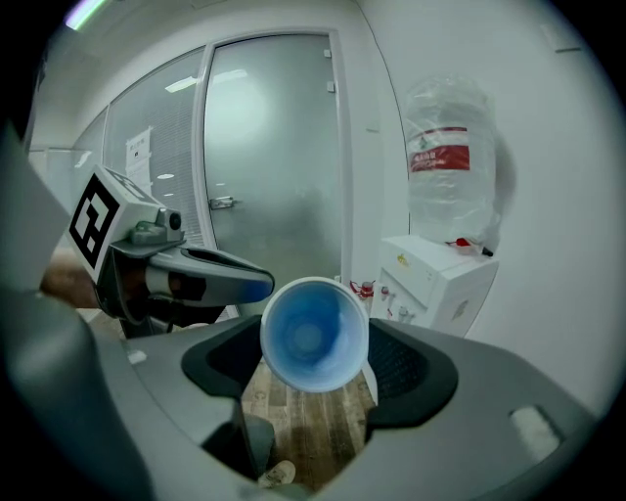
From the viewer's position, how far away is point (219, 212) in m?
0.870

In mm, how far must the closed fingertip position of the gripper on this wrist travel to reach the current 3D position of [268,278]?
49

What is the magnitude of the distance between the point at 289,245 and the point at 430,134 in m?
0.908

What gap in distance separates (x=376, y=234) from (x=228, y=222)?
3.241 ft

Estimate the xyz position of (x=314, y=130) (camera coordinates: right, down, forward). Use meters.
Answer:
(-0.007, -0.719, 0.767)

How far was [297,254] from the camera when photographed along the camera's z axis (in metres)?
1.019

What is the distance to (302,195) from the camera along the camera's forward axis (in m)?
0.893

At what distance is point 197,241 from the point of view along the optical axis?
85.2 cm

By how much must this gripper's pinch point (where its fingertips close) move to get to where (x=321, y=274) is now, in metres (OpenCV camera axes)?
(0.049, 0.146, 0.978)

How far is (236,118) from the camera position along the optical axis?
2.247 ft

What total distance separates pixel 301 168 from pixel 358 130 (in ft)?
1.388

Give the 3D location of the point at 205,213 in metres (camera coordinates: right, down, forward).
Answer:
(-0.694, -0.215, 0.797)

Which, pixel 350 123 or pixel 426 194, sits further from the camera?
pixel 350 123

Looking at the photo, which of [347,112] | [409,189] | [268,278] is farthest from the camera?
[347,112]

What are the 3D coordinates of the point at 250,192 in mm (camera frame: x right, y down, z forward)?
(-407, -350, 854)

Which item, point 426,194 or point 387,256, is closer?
point 426,194

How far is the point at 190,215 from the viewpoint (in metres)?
0.792

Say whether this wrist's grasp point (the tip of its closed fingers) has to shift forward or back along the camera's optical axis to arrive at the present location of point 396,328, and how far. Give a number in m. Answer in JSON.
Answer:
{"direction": "back", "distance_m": 0.044}

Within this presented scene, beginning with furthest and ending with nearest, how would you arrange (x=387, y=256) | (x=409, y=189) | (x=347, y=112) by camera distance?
(x=347, y=112) > (x=387, y=256) > (x=409, y=189)

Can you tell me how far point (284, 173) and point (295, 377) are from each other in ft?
3.126

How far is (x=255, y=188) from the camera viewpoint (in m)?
0.851

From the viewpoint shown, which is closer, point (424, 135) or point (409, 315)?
point (424, 135)

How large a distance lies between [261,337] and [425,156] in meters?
0.442

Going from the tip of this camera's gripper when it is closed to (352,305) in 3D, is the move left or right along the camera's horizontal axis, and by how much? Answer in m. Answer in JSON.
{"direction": "right", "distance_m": 0.032}

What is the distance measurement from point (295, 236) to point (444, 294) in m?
0.852

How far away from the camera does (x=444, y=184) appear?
0.252 meters

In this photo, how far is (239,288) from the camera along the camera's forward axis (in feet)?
0.356
